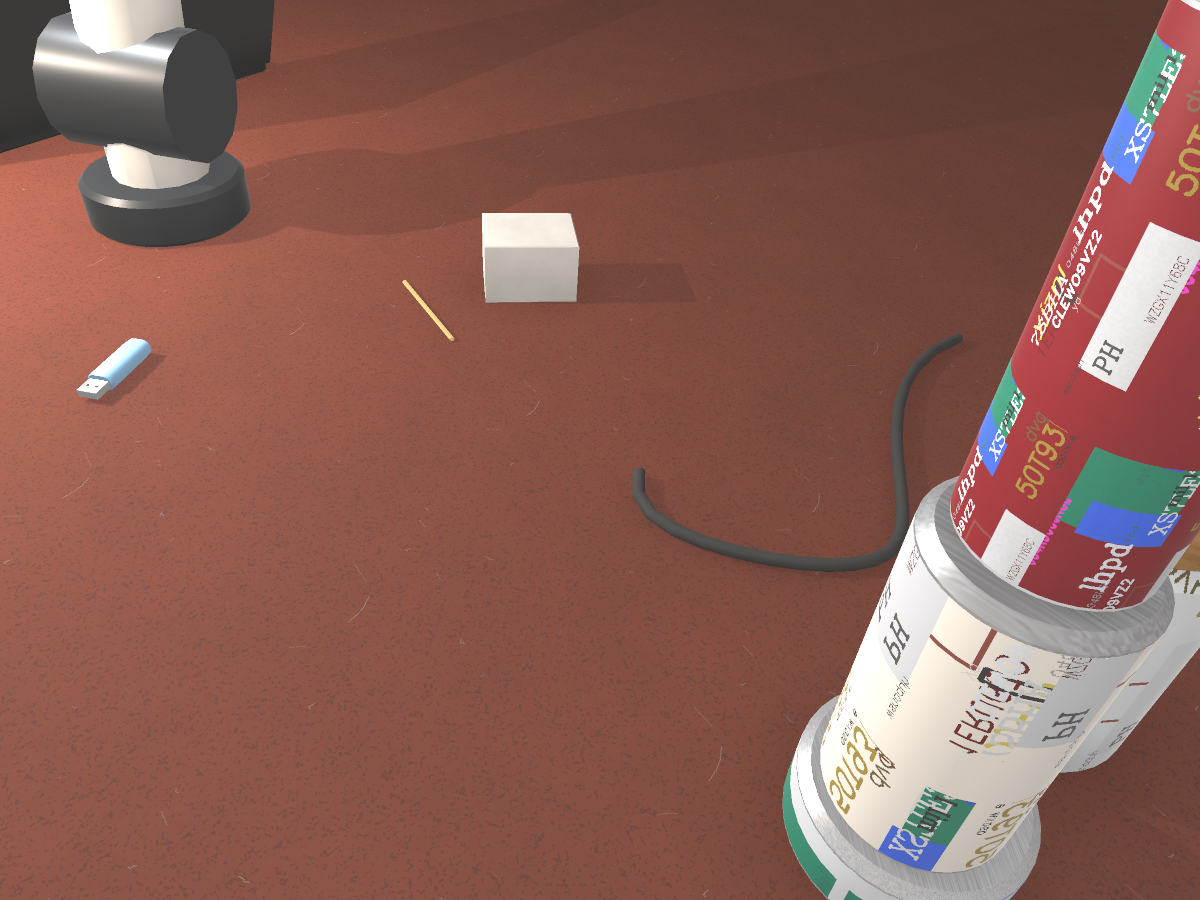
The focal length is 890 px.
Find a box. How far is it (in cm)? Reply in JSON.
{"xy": [529, 257], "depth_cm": 58.9}
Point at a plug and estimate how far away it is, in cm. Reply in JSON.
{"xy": [115, 369], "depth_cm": 50.7}
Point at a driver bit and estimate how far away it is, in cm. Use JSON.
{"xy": [428, 310], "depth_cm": 58.9}
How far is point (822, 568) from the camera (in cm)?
43.2
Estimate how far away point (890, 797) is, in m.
0.27
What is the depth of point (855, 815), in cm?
29.0
